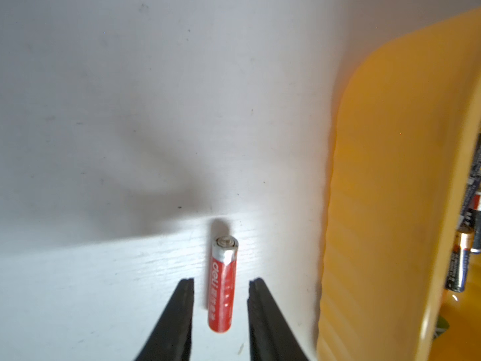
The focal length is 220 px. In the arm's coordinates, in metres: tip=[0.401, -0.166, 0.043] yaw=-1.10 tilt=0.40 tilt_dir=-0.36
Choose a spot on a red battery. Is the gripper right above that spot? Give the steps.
Red battery: at (221, 287)
Where the gripper would land: (213, 262)
Offset right in the image ≈ 0.005 m
Offset up in the image ≈ -0.013 m
Image right, in the arm's axes = (cos(yaw), sin(yaw)) = (cos(-1.10), sin(-1.10)) = (0.454, -0.891)
Image up, in the arm's axes = (-sin(yaw), cos(yaw)) = (0.891, 0.454)
Move = offset right × image right + offset up × image up = 0.005 × (0.454, -0.891) + (-0.013) × (0.891, 0.454) = (-0.009, -0.010) m
Target = tip + move = (0.401, -0.166) + (-0.009, -0.010) = (0.392, -0.176) m
Distance to move = √((-0.009)² + (-0.010)²) = 0.013 m
Lined up (within 0.02 m)? 0.013 < 0.02, so yes
